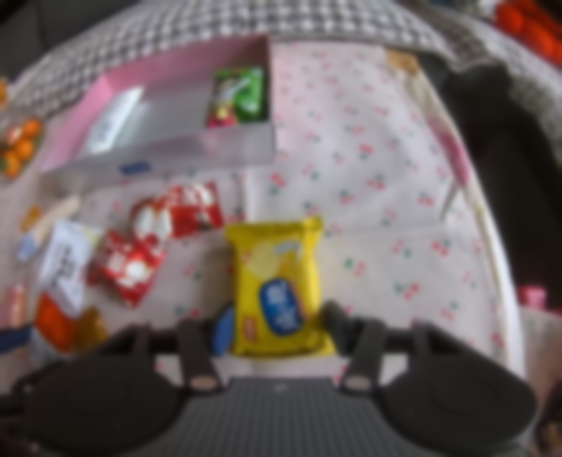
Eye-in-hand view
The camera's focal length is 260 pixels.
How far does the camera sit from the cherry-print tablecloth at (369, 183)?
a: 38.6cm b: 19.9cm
b
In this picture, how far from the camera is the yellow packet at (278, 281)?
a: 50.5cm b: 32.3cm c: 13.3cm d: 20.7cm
c
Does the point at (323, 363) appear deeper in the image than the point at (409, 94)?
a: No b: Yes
a
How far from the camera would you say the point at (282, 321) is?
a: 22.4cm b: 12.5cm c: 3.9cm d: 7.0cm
b
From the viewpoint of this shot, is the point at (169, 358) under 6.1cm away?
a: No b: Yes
a
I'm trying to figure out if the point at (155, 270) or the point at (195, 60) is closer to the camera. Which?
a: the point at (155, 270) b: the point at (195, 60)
a
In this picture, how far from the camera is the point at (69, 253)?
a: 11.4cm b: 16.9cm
b
